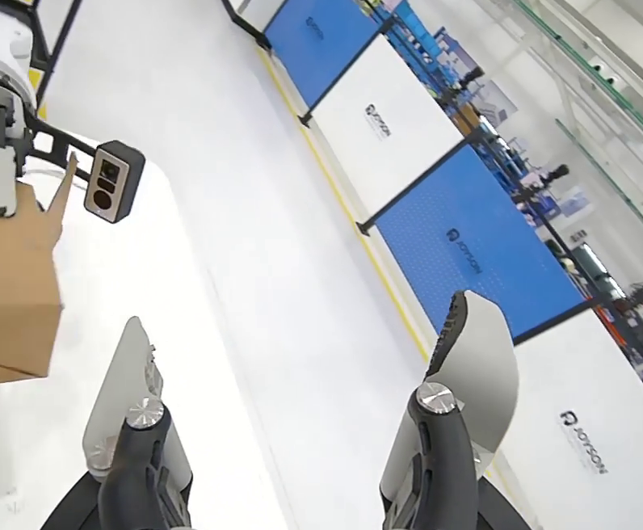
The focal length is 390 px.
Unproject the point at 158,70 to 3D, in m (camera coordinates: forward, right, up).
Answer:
(2.377, -0.970, 1.121)

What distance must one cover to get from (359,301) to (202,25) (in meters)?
2.574

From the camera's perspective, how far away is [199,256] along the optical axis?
66.59 inches

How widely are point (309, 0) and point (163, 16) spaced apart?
1214mm

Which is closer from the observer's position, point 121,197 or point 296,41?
point 121,197

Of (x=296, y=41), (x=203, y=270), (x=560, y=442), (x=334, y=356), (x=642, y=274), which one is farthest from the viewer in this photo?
(x=642, y=274)

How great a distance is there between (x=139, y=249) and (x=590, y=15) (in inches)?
224.97

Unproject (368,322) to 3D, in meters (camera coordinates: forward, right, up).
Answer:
(2.364, 0.254, -0.362)

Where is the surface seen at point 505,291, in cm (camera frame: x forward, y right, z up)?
(257.7, 117.5, -18.3)

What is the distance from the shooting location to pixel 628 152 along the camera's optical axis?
4.274m

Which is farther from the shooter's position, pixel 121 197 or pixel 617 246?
pixel 617 246

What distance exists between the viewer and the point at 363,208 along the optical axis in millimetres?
3182

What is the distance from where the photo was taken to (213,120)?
8.153 ft

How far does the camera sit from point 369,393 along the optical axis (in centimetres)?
196.2

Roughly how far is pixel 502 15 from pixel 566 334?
4105mm

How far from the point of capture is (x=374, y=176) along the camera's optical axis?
312.8 centimetres

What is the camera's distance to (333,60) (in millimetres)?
3292

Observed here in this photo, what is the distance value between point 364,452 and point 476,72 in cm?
459.7

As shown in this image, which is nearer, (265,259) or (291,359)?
(291,359)

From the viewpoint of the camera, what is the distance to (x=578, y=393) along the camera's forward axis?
228.2 cm

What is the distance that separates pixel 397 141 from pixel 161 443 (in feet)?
10.333

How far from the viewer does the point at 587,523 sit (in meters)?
2.123

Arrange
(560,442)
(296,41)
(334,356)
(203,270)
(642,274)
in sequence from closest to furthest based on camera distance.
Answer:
(203,270), (334,356), (560,442), (296,41), (642,274)
